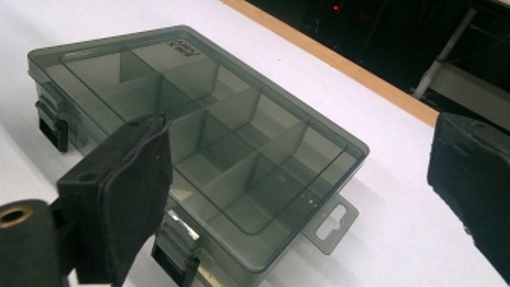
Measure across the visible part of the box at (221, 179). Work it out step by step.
Real size ≈ 21.8 cm
Endpoints: (30, 52), (329, 251)
Size in the image = √((329 - 30)² + (251 - 52)²) = 359 px
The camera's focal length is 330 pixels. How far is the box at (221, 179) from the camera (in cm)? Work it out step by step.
Distance = focal length × real size / size in the image = 330 × 21.8 / 359 = 20.0 cm
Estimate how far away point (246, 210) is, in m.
0.212
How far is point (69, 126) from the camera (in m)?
0.204
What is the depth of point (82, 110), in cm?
18.6
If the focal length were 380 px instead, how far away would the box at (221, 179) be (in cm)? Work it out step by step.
Distance = focal length × real size / size in the image = 380 × 21.8 / 359 = 23.1 cm
